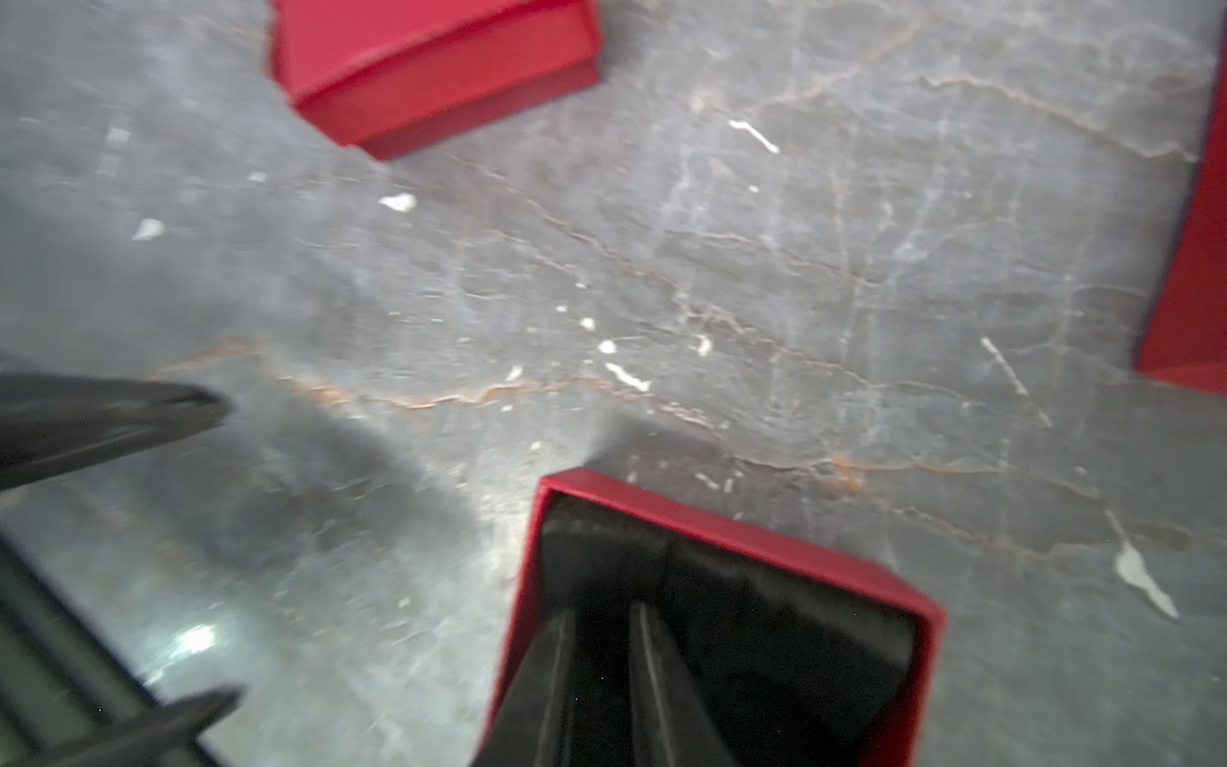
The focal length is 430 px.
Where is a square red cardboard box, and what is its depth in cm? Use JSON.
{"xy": [393, 73], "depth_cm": 11.3}
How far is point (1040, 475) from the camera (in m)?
0.101
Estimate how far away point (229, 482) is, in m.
0.155
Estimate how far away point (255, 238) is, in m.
0.161
